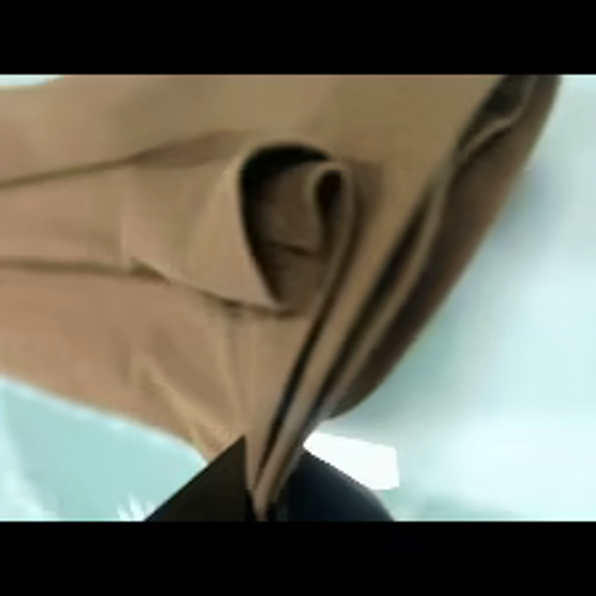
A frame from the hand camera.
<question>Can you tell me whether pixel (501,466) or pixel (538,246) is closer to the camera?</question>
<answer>pixel (538,246)</answer>
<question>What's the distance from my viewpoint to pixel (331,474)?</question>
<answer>15.9 centimeters</answer>
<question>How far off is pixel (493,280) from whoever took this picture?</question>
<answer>19.4 centimeters</answer>
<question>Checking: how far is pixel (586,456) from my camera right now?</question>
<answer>18.2 centimeters</answer>
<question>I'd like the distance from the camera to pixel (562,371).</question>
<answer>18.1 centimeters</answer>
